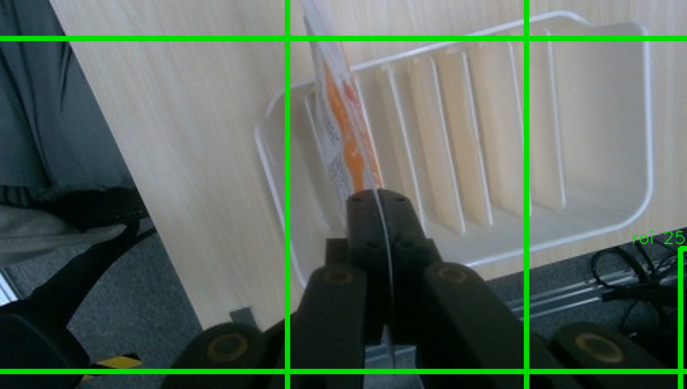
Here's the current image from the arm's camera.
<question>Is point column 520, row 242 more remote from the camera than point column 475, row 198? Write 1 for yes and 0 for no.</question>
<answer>0</answer>
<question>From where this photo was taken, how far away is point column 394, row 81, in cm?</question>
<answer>Around 27.1 cm.</answer>
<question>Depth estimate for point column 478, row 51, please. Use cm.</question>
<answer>Around 24.9 cm.</answer>
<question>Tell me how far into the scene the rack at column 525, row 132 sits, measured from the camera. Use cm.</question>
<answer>Around 27.7 cm.</answer>
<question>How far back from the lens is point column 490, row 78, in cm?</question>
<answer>Around 25.8 cm.</answer>
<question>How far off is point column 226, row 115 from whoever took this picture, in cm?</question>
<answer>Around 28.7 cm.</answer>
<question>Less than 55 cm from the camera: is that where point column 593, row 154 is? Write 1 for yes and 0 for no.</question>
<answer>1</answer>
